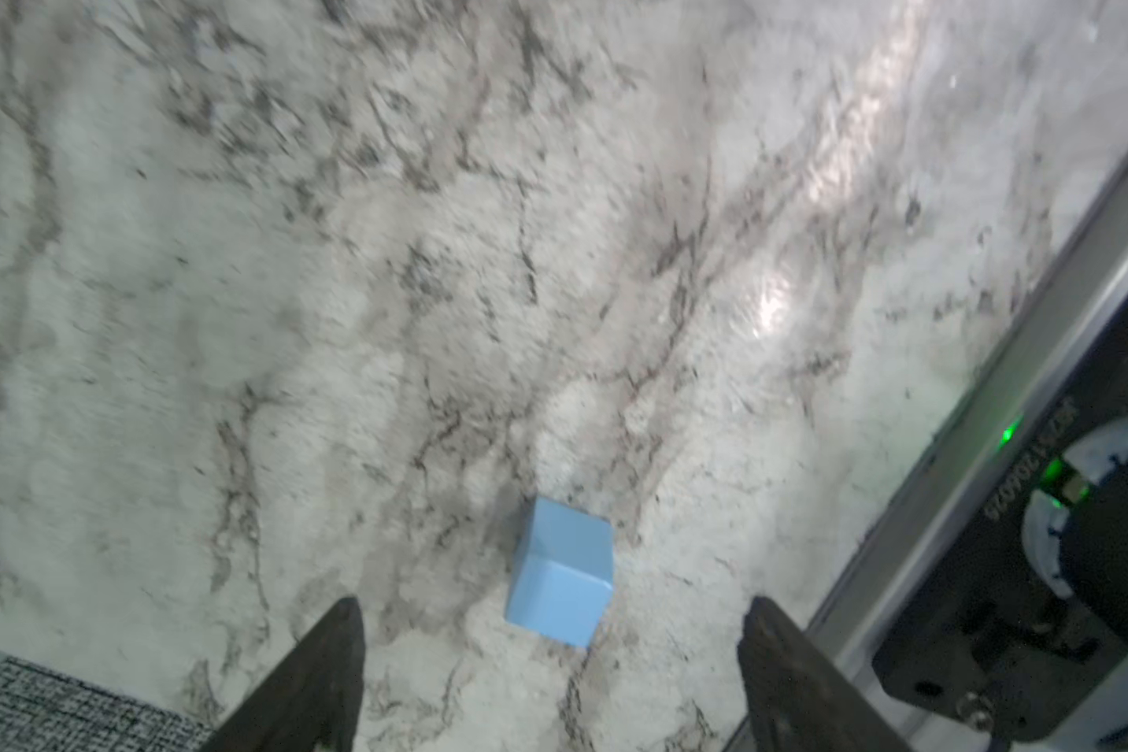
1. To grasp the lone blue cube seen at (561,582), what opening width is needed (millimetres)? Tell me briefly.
The physical width of the lone blue cube seen at (561,582) comes out to 34 mm.
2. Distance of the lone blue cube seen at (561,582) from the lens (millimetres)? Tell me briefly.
Looking through the camera, the lone blue cube seen at (561,582) is about 174 mm away.
